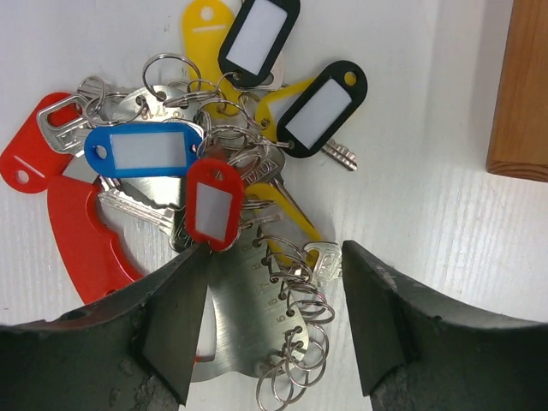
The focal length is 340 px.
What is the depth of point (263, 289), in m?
0.161
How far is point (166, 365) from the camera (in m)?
0.093
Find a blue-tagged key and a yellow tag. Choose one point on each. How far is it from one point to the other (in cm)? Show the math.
Blue-tagged key: at (145, 149), depth ≈ 13.8 cm
Yellow tag: at (208, 19), depth ≈ 13.8 cm
Difference in the image plane ≈ 6.0 cm
Depth difference = 13.8 - 13.8 = 0.0 cm
Total distance = √(difference in the image plane² + depth difference²) = √(6.0² + 0.0²) = 6.0 cm
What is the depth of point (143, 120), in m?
0.143
